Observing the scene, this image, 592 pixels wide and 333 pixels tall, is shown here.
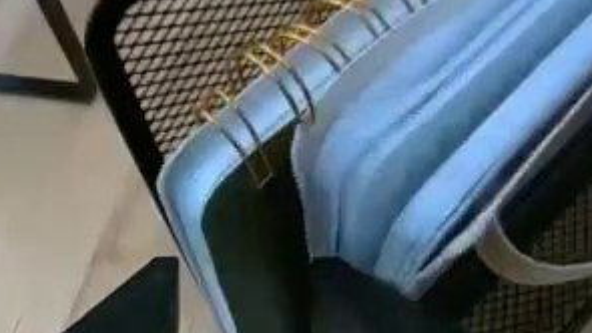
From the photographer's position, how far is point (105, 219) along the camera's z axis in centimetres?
24.7

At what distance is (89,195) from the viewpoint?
25.4 cm

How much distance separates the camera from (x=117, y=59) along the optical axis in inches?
4.74

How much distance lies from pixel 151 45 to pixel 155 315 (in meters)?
0.062

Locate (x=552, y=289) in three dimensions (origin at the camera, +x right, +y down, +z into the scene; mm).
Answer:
(77, 38, 214)

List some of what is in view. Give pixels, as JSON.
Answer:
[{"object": "spiral notebook", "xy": [350, 35]}]

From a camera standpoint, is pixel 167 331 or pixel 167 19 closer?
pixel 167 331

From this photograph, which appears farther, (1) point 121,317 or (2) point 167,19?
(2) point 167,19

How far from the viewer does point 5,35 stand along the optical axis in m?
0.317

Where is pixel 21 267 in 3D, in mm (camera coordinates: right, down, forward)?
(-106, 39, 237)

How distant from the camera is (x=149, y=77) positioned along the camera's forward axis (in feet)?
0.417

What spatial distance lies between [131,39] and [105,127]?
0.162 meters

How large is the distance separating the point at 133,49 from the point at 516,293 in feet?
0.489

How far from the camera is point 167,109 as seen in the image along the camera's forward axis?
5.25 inches

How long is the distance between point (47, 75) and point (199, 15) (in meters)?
0.197

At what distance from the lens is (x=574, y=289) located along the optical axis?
214 mm

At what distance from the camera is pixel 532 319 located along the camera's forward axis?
0.210 metres
